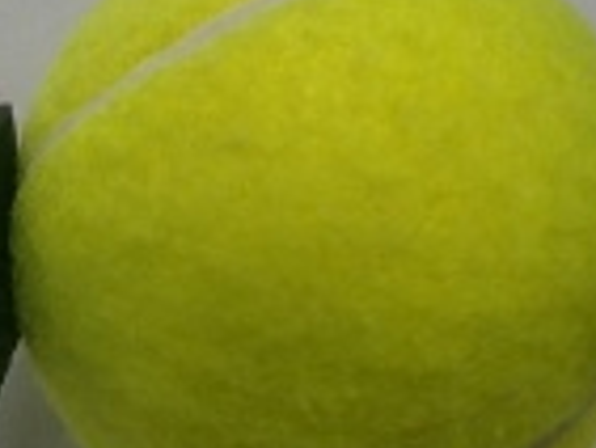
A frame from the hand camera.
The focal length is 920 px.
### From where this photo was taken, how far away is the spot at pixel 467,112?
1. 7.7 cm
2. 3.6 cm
1

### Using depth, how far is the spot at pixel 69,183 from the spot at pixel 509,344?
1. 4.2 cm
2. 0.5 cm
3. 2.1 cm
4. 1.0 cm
1

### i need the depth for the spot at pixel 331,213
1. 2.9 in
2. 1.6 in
1

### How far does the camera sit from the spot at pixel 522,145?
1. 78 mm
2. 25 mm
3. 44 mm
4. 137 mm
1

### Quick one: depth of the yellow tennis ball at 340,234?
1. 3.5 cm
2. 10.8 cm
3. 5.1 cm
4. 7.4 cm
4

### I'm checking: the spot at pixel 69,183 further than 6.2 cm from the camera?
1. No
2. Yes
2

